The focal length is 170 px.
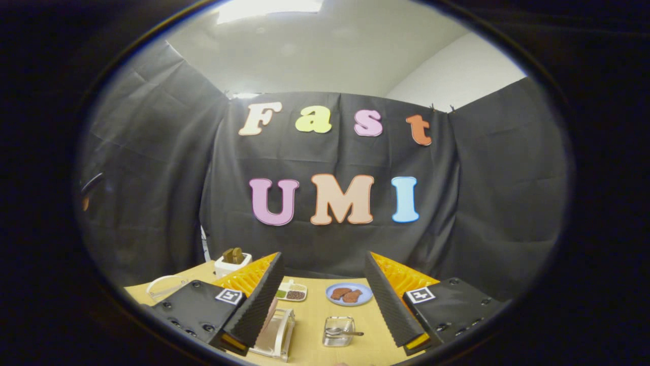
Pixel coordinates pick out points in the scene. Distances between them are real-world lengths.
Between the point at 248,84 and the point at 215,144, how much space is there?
5.335ft

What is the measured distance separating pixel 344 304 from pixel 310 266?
1.319 ft

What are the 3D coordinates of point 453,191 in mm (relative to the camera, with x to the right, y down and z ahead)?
(843, 14, 888)

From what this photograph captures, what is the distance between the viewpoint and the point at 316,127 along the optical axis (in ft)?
3.242

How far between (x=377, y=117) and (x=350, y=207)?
2.378 feet

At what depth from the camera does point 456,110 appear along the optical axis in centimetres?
87.8

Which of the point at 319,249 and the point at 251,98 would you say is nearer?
the point at 319,249

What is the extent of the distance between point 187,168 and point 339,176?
38.02 inches

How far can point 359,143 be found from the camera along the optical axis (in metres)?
0.973

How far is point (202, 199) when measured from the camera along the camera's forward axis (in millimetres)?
881

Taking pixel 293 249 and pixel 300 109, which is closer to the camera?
pixel 293 249

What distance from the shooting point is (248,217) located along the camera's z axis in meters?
0.888

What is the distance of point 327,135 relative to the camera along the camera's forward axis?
0.977 m

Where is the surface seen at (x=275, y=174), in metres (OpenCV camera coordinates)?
(-0.300, -0.099, 0.928)

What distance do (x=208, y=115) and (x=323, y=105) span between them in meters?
0.845

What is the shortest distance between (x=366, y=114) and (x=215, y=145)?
1.086 m

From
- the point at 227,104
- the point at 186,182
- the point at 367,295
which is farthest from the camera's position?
the point at 227,104

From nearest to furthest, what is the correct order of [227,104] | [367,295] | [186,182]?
[367,295] < [186,182] < [227,104]

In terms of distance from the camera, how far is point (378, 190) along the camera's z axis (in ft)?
3.036

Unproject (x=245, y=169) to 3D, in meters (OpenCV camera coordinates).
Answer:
(-0.508, -0.145, 0.928)

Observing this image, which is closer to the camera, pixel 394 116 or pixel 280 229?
pixel 280 229

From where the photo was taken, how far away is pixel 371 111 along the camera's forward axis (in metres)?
1.020

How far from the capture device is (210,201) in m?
0.886
